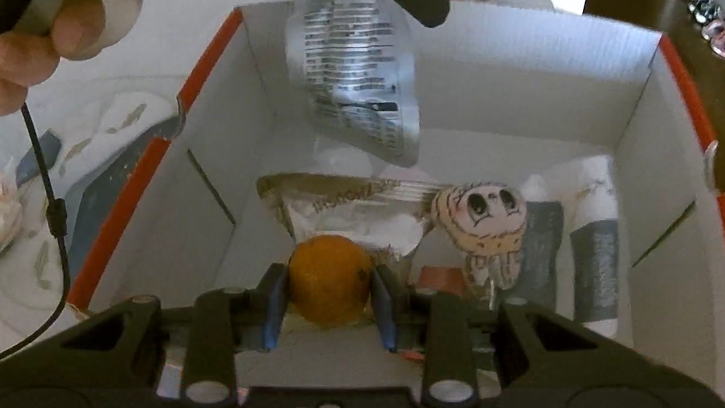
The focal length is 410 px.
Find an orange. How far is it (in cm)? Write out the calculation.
Pixel: (330, 278)
Opposite edges: (321, 328), (336, 235)
Apparent size = sqrt((336 - 321)**2 + (328 - 235)**2) = 94 px
Physical size ~ 3.1 cm
Distance from the camera = focal length * physical size / apparent size = 410 * 3.1 / 94 = 13.5 cm
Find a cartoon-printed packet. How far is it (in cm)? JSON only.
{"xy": [487, 225], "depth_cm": 18.0}
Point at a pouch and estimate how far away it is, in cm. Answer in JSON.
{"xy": [357, 70], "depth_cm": 17.6}
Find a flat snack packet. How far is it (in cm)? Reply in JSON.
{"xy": [340, 214], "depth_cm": 19.7}
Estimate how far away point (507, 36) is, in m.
0.220
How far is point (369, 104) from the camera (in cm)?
18.1
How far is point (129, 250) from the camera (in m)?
0.170
